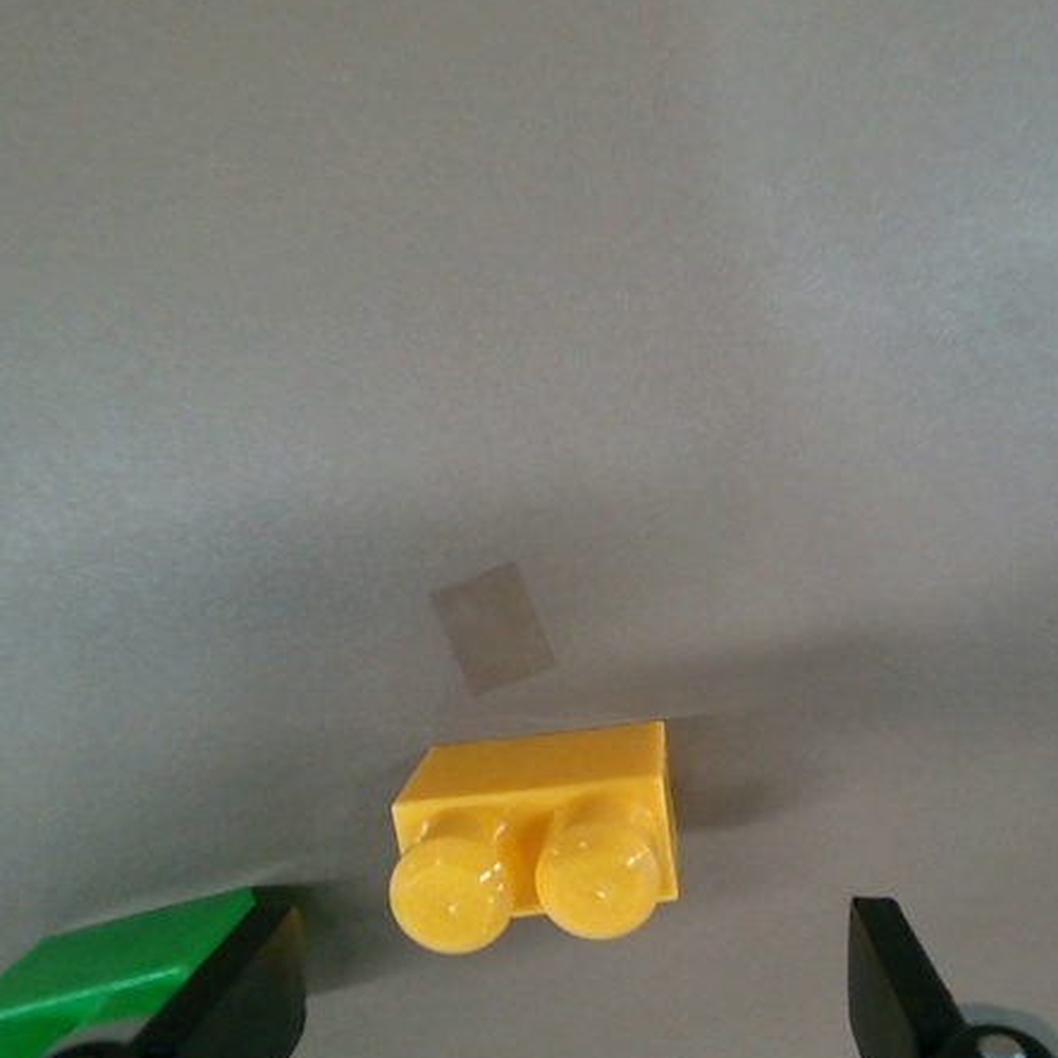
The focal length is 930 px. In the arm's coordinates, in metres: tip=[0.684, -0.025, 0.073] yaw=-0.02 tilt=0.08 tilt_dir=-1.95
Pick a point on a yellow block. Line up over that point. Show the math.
Yellow block: at (536, 841)
Spot straight below the gripper: (592, 846)
Gap right in the picture ~ -0.014 m
Gap up in the picture ~ -0.006 m
Picture right, in the arm's axes = (cos(yaw), sin(yaw)) = (cos(-0.02), sin(-0.02)) = (1.000, -0.020)
Picture up, in the arm's axes = (-sin(yaw), cos(yaw)) = (0.020, 1.000)
Move = gap right * picture right + gap up * picture up = -0.014 * (1.000, -0.020) + (-0.006) * (0.020, 1.000) = (-0.014, -0.006) m
New position = tip + move = (0.684, -0.025) + (-0.014, -0.006) = (0.670, -0.031) m
Length of the move = sqrt((-0.014)**2 + (-0.006)**2) = 0.015 m
Lined up before moving (within 0.02 m)? 0.015 < 0.02, so yes
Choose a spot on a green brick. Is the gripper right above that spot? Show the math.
Green brick: at (96, 1001)
Spot straight below the gripper: (592, 846)
Gap right in the picture ~ -0.121 m
Gap up in the picture ~ -0.048 m
Picture right, in the arm's axes = (cos(yaw), sin(yaw)) = (cos(-0.02), sin(-0.02)) = (1.000, -0.020)
Picture up, in the arm's axes = (-sin(yaw), cos(yaw)) = (0.020, 1.000)
Move = gap right * picture right + gap up * picture up = -0.121 * (1.000, -0.020) + (-0.048) * (0.020, 1.000) = (-0.122, -0.046) m
New position = tip + move = (0.684, -0.025) + (-0.122, -0.046) = (0.562, -0.071) m
Length of the move = sqrt((-0.122)**2 + (-0.046)**2) = 0.130 m
Lined up (within 0.02 m)? 0.130 >= 0.02, so no
